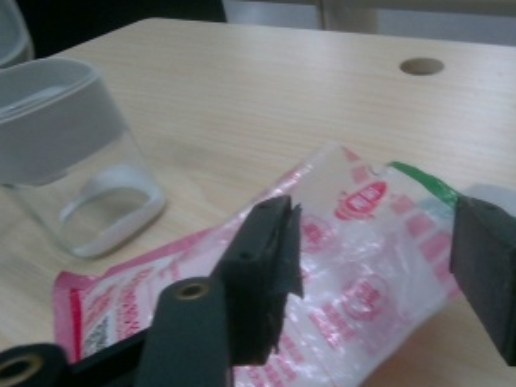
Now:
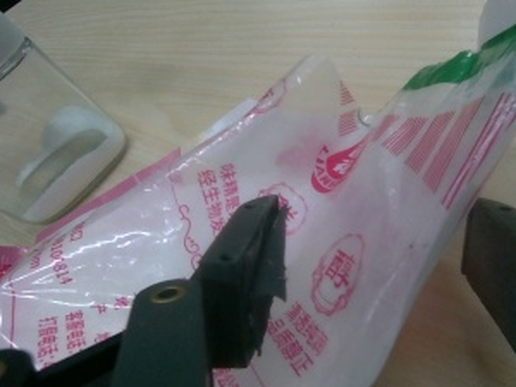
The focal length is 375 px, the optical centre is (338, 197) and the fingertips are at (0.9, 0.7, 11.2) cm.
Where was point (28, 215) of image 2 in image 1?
[79, 251]
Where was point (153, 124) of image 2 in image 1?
[187, 192]
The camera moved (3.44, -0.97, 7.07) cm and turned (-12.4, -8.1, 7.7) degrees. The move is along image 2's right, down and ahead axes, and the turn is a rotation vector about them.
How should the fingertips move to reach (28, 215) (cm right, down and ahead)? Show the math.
Same point in image 1: (79, 251)
Lens distortion: small
With the camera's turn undone = (79, 251) rotated by (12.4, 8.1, -7.7) degrees = (157, 196)
Disparity in x = 157 - 28 = 129 px
Pixels from centre = 157 - 338 = -181 px
Depth = (focal length * move right - pixels from centre * move ahead) / disparity = (375 * 3.44 - (-181) * 7.07) / 129 = (1290 - (-1279.67)) / 129 = 2569.67 / 129 = 19.9 cm
Right of the camera ~ -16.6 cm
Down from the camera ~ 1.0 cm
Offset = (right, down, depth) - fingertips = (-16.6, 1.0, 19.9) - (0.9, 0.7, 11.2) = (-17.5, 0.3, 8.7) cm
Between the fingers? no
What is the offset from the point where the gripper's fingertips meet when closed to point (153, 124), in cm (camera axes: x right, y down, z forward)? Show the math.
Same point in image 1: (187, 192)
Lens distortion: small
With the camera's turn undone = (187, 192) rotated by (12.4, 8.1, -7.7) degrees = (239, 128)
Disparity in x = 239 - 153 = 86 px
Pixels from centre = 239 - 338 = -99 px
Depth = (focal length * move right - pixels from centre * move ahead) / disparity = (375 * 3.44 - (-99) * 7.07) / 86 = (1290 - (-699.93)) / 86 = 1989.93 / 86 = 23.1 cm
Right of the camera = (x - centre x) * depth / focal length = (153 - 338) * 23.1 / 375 = -11.4 cm
Down from the camera = (y - centre y) * depth / focal length = (124 - 197) * 23.1 / 375 = -4.5 cm
Offset = (right, down, depth) - fingertips = (-11.4, -4.5, 23.1) - (0.9, 0.7, 11.2) = (-12.3, -5.2, 11.9) cm
Between the fingers? no
